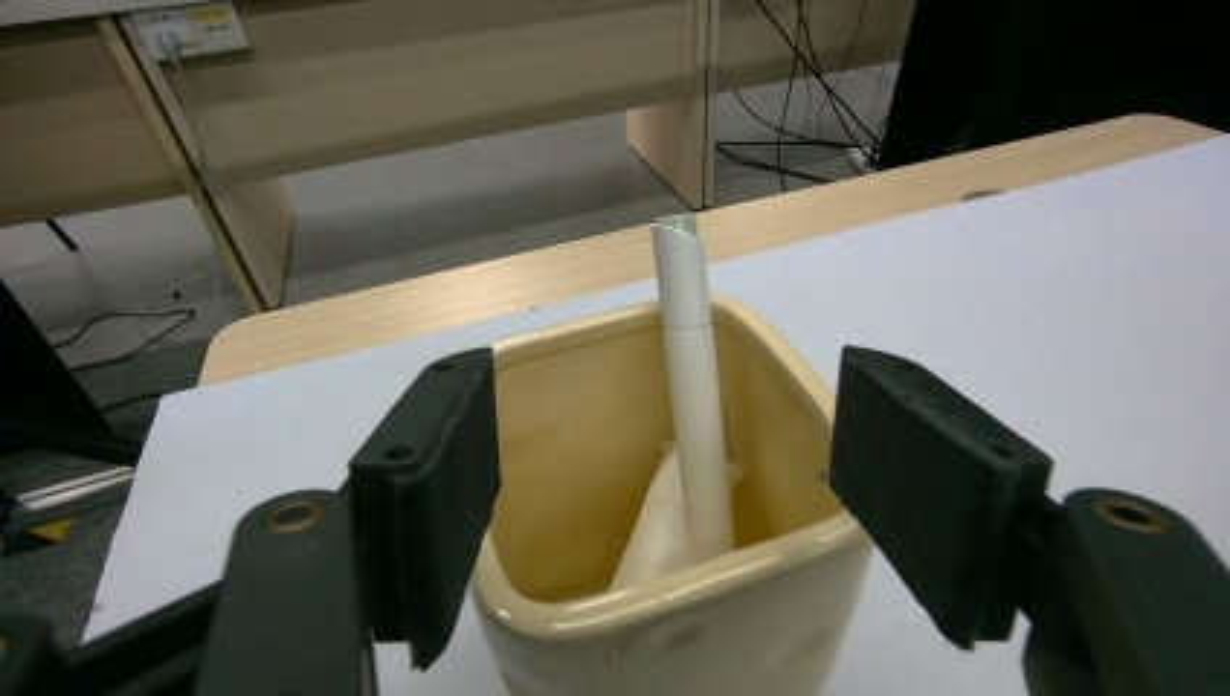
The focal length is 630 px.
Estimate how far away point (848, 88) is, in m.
1.91
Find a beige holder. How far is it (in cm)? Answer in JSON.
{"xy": [729, 627], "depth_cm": 11.0}
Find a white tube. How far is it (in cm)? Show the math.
Position in the image: (677, 242)
Endpoints: (672, 390), (719, 385)
Apparent span = √((719 − 672)² + (390 − 385)²) = 47 px
Actual span ≈ 1.2 cm
Depth = focal length × actual span ÷ apparent span = 630 × 1.2 ÷ 47 = 16.1 cm
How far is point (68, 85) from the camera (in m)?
1.20
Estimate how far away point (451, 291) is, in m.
0.43
